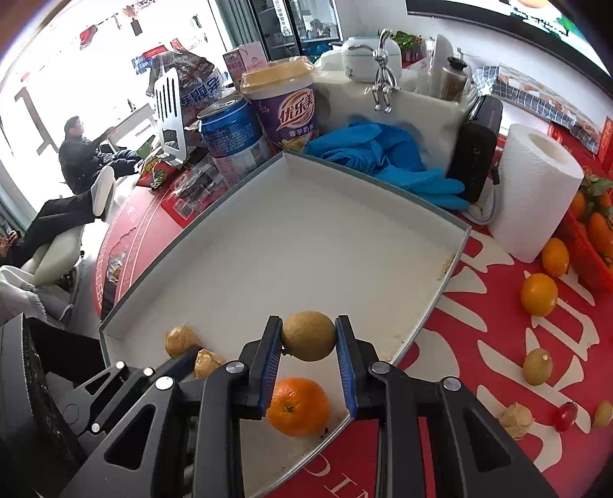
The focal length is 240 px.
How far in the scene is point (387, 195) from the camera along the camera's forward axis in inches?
7.37

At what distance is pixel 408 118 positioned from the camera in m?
0.17

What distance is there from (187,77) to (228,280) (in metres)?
0.33

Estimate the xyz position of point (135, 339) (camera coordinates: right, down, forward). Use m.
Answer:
(-0.178, 0.079, 0.186)

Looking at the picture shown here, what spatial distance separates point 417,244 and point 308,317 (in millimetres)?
122

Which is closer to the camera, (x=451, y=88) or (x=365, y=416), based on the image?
(x=365, y=416)

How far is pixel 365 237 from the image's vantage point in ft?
0.64

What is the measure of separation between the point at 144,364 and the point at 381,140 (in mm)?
312

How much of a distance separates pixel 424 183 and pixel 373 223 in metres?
0.06

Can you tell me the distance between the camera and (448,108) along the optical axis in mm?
142

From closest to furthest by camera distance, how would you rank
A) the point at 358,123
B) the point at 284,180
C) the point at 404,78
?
the point at 404,78
the point at 358,123
the point at 284,180

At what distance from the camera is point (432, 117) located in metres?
0.16

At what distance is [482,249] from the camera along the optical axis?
16.9 cm

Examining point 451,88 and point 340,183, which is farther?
point 340,183

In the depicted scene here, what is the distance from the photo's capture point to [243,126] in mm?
199

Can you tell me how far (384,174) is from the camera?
0.20 metres

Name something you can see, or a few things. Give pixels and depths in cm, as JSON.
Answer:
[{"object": "white tray", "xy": [383, 207], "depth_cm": 19.8}, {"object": "yellow-green fruit", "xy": [308, 335], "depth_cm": 10.5}, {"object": "red cloth", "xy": [498, 344], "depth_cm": 12.4}]

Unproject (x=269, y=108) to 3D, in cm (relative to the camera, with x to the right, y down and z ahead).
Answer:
(-3.9, -15.3, 19.9)
